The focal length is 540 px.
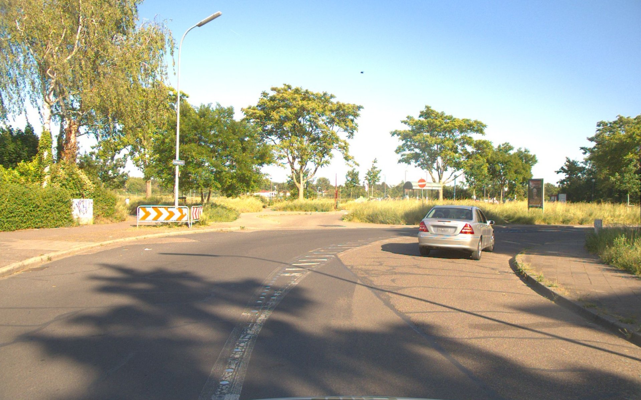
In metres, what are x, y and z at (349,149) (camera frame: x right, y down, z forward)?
(2.39, -4.57, 54.03)

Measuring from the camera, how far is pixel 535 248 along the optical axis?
17.5m

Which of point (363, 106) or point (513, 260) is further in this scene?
point (363, 106)

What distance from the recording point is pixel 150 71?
27218 mm

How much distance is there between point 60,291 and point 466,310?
6.39m

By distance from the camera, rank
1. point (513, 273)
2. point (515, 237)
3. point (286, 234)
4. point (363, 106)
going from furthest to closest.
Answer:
point (363, 106), point (515, 237), point (286, 234), point (513, 273)

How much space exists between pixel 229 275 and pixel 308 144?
41079 millimetres

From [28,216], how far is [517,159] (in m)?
59.2

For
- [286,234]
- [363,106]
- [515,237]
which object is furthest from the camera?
[363,106]

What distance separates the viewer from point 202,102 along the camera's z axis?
1286 inches

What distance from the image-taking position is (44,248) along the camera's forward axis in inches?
569

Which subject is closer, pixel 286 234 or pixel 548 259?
pixel 548 259

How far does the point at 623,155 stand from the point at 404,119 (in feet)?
79.4

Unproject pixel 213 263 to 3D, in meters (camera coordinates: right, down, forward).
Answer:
(-2.56, 1.45, 12.25)

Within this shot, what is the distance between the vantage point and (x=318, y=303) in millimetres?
7935

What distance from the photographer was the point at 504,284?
1047cm

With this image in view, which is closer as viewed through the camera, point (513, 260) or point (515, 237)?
point (513, 260)

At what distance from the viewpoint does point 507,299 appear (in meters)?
8.87

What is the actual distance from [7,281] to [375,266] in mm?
7466

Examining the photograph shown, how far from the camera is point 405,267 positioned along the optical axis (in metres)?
12.5

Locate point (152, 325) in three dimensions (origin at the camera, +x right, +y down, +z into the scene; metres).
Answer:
(-2.07, 1.47, 6.44)

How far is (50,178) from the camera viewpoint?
75.1 ft

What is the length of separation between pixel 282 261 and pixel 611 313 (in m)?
7.31
